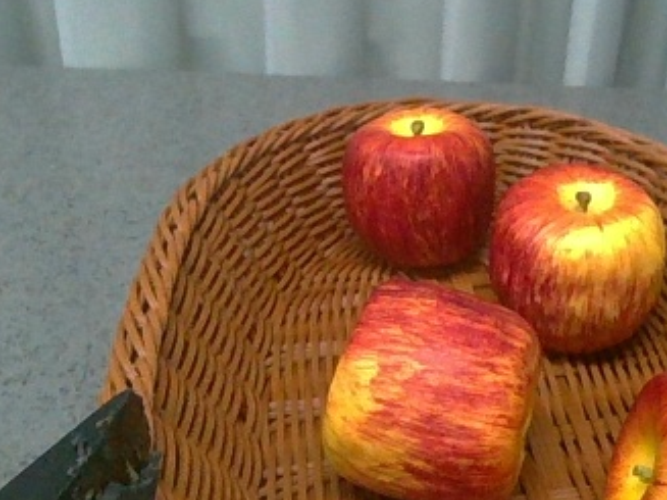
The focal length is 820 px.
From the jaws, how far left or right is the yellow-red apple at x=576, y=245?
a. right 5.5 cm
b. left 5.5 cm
a.
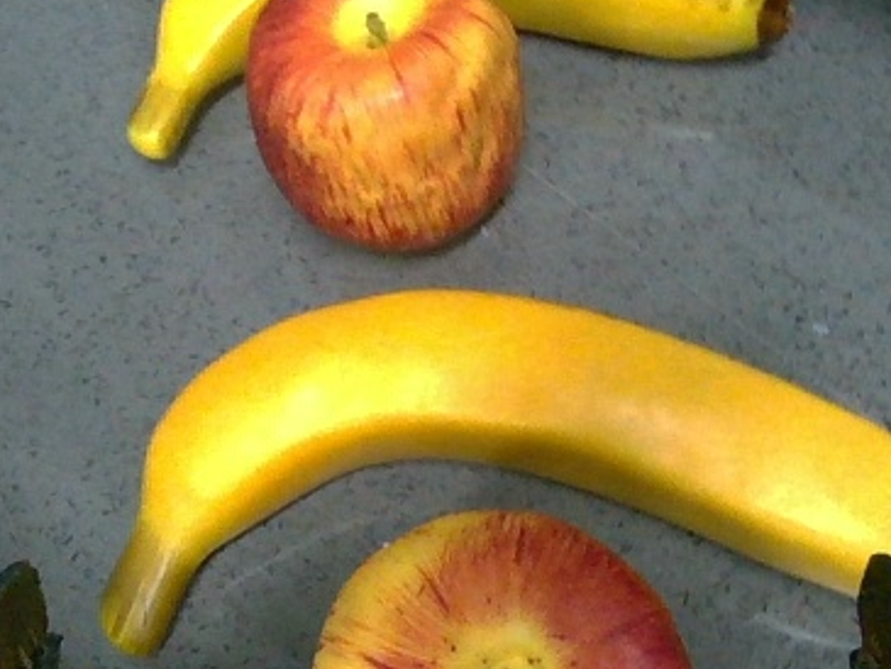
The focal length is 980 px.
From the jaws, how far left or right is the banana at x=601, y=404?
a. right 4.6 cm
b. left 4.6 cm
a.
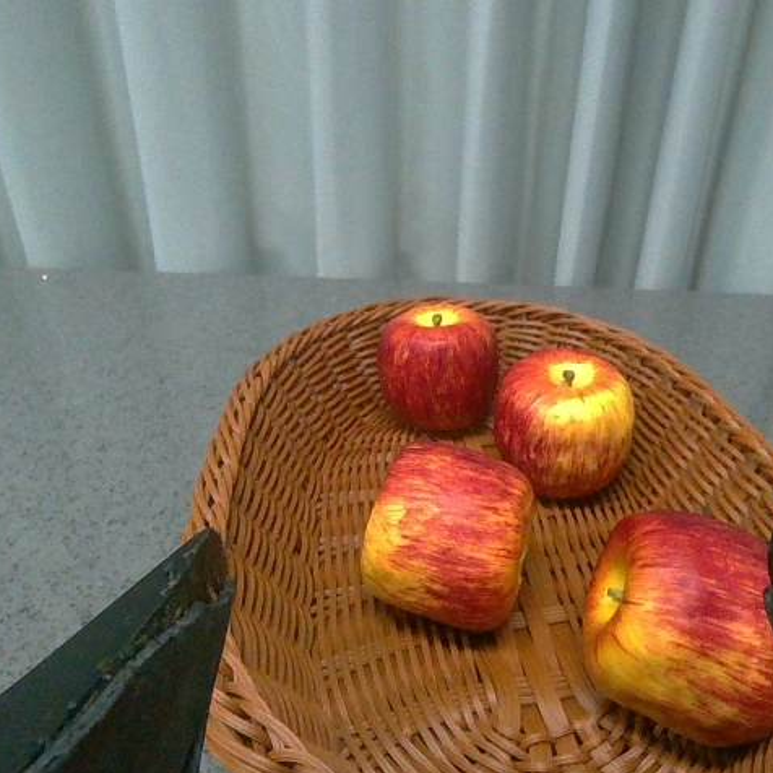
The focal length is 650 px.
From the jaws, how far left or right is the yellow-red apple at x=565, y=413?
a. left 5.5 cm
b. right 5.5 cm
b.
